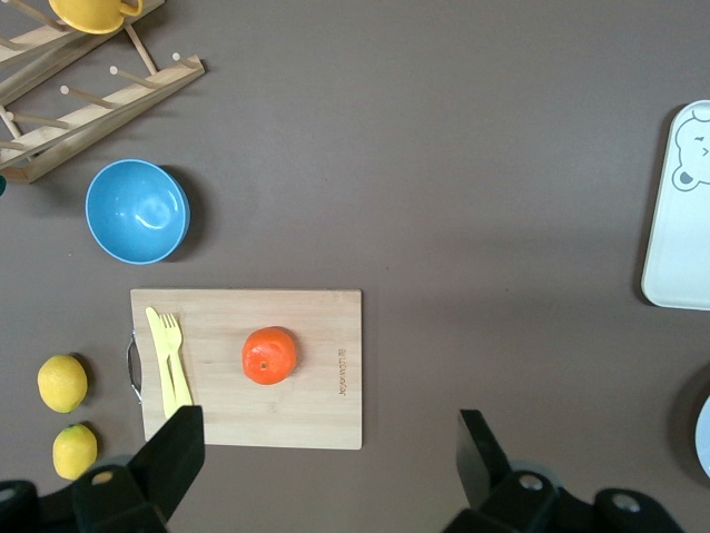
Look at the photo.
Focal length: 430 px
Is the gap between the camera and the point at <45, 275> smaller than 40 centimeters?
no

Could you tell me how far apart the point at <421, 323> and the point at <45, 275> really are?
55.5 centimeters

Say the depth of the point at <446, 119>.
56.4 centimeters

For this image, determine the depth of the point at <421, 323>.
60.7 centimeters

